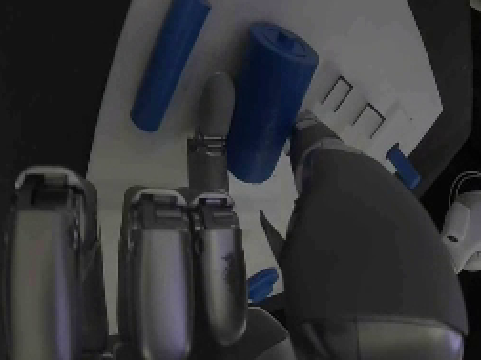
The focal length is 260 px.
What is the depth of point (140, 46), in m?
0.096
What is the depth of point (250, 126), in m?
0.117
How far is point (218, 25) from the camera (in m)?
0.107
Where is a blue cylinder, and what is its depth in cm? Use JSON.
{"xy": [277, 69], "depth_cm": 10.1}
